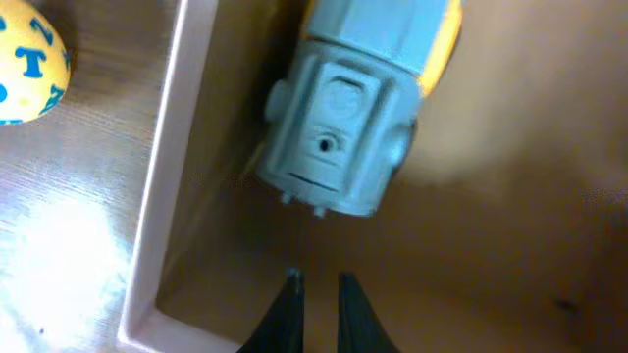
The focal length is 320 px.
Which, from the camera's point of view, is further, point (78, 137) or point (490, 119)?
point (78, 137)

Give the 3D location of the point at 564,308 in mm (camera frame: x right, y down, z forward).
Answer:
(134, 71, 167)

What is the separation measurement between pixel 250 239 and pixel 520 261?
0.476 feet

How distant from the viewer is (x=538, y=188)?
16.0 centimetres

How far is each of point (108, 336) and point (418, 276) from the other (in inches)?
7.94

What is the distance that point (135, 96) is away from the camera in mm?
182

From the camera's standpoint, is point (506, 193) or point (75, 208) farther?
point (75, 208)

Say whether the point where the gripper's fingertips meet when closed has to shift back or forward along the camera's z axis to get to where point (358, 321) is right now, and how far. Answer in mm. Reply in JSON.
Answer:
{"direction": "back", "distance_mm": 29}

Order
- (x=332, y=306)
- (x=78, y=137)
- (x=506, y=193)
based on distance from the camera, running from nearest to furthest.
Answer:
(x=332, y=306) < (x=506, y=193) < (x=78, y=137)

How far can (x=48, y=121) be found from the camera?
192mm

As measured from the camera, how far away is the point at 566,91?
6.01 inches

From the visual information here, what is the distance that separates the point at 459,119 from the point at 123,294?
22.5cm

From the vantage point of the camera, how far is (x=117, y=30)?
0.18 metres

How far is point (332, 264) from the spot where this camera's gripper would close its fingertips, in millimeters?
86

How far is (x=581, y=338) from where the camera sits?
6.54 inches

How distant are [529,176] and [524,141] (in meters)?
0.02

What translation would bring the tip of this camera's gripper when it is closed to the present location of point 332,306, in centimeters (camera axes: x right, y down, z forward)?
(0.9, 2.3, 4.6)

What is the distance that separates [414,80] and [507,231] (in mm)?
110

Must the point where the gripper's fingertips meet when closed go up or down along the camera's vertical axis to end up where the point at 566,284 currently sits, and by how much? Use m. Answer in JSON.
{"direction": "down", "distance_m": 0.022}

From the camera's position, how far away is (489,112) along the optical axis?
15.8 cm

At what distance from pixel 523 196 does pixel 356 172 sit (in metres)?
0.11

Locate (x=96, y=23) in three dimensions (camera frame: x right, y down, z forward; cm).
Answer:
(-12.2, -8.7, 17.9)

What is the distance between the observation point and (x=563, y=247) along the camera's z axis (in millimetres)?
162

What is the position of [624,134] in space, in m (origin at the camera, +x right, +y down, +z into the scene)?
(0.151, -0.020, 0.152)

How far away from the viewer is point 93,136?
0.19 meters

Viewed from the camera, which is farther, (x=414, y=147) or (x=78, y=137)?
(x=78, y=137)

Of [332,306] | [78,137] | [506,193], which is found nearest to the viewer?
[332,306]
